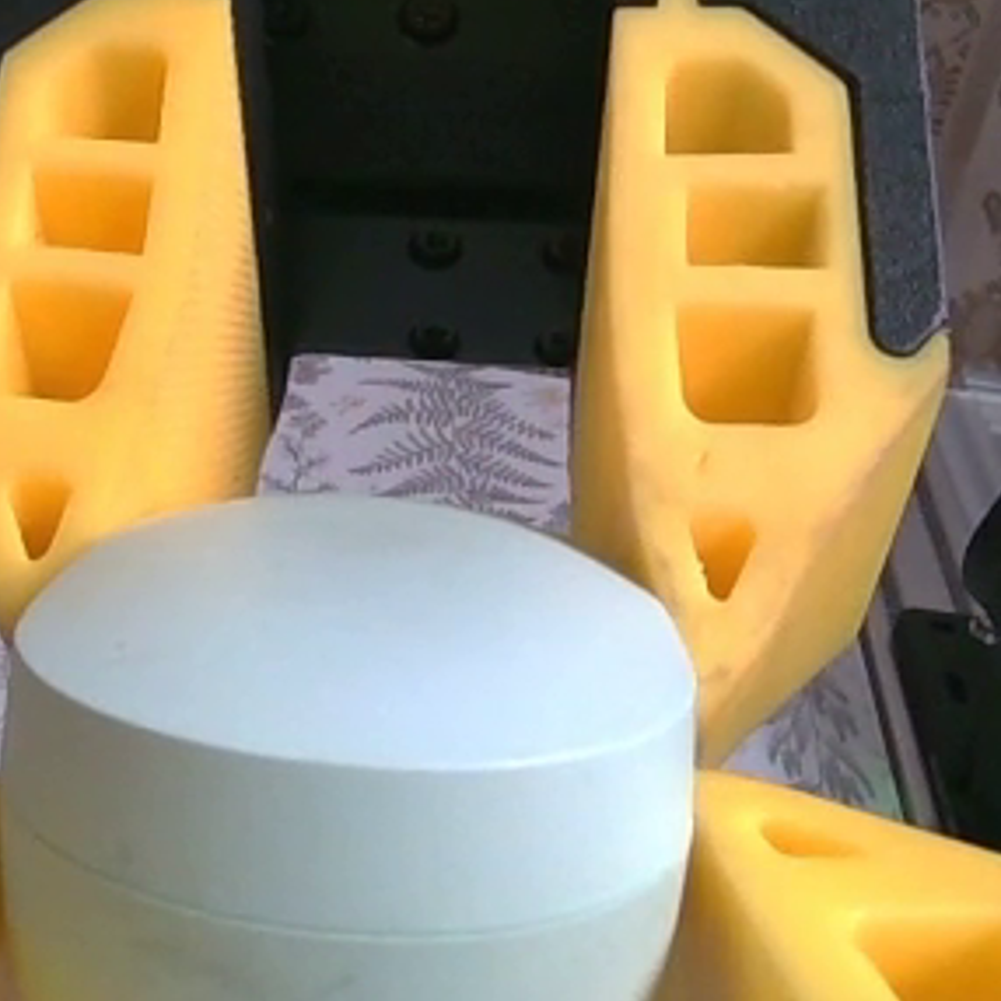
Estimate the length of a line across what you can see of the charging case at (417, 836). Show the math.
Actual size ≈ 3.6 cm
Opposite edges: (5, 836), (687, 836)
Size in pixels = 687 - 5 = 682 px
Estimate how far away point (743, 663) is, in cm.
9.3
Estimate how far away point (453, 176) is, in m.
0.159
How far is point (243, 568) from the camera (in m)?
0.081
